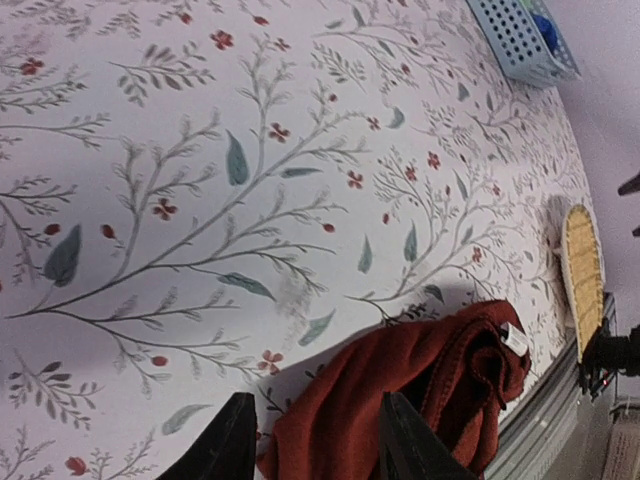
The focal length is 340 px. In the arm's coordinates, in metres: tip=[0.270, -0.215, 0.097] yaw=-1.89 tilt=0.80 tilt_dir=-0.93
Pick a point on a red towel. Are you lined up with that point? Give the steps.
Red towel: at (452, 365)
Going straight down, the gripper lands at: (229, 358)
Offset right in the picture ≈ 0.136 m
Offset up in the picture ≈ -0.014 m
Picture right, in the arm's axes = (cos(yaw), sin(yaw)) = (cos(-1.89), sin(-1.89)) = (-0.314, -0.949)
Picture up, in the arm's axes = (-sin(yaw), cos(yaw)) = (0.949, -0.314)
Move = offset right · picture right + offset up · picture up = 0.136 · (-0.314, -0.949) + (-0.014) · (0.949, -0.314) = (-0.056, -0.125) m
Goal = tip + move = (0.270, -0.215) + (-0.056, -0.125) = (0.214, -0.340) m
Length of the move = √((-0.056)² + (-0.125)²) = 0.137 m
Lined up (within 0.02 m)? 0.137 ≥ 0.02, so no
